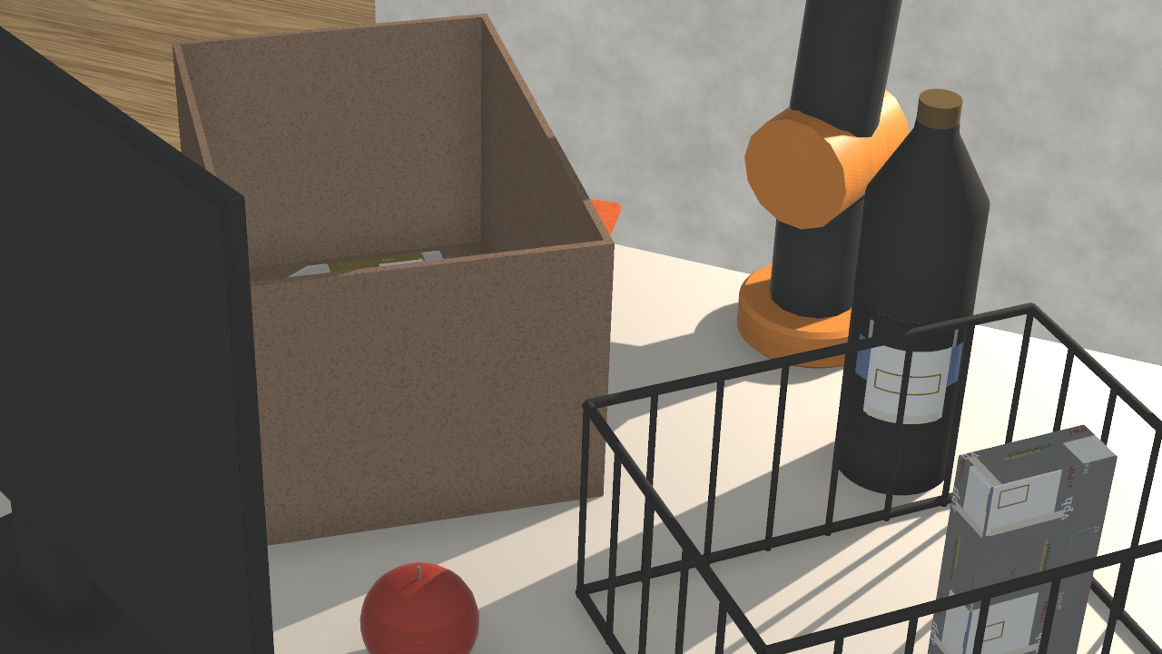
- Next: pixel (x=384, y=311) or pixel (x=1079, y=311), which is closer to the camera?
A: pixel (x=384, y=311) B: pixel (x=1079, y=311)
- A
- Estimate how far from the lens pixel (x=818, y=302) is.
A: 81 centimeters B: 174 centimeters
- B
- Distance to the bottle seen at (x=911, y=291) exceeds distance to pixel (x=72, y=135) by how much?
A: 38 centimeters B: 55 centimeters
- A
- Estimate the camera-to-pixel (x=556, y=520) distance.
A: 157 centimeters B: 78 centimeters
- A
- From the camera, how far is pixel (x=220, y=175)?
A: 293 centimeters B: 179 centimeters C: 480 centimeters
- B
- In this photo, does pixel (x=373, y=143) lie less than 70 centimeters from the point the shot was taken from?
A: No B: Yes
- A
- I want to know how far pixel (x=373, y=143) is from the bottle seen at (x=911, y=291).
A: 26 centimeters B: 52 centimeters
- B
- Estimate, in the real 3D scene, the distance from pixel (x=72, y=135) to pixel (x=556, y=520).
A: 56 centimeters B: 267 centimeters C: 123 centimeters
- A
